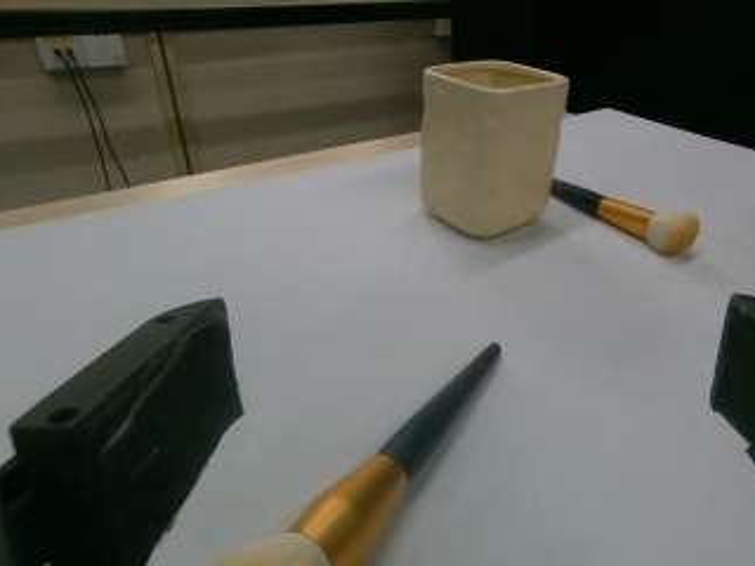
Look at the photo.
Loading items starting from the right side of the image, is the cream ceramic cup loaded after or before the gold ferrule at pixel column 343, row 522?
A. before B. after
A
If you cut out the cream ceramic cup and the gold ferrule and pasted them in a row keeping their left-to-right order, which would be leftmost, the gold ferrule or the cream ceramic cup?
A. the gold ferrule B. the cream ceramic cup
A
Taking the top-left corner as the origin, which would have the minimum y pixel coordinate, the cream ceramic cup or the gold ferrule?
A. the gold ferrule B. the cream ceramic cup
B
Is the claim 'the gold ferrule is nearer the camera than the cream ceramic cup' false?
A. yes B. no
B
If the gold ferrule and the cream ceramic cup swapped places, would the gold ferrule end up farther from the camera than it is now?
A. yes B. no
A
Ranked by vertical place in the image, with rank 1 nearest the top edge, which of the cream ceramic cup or the gold ferrule has the higher-numbered rank?
A. the gold ferrule B. the cream ceramic cup
A
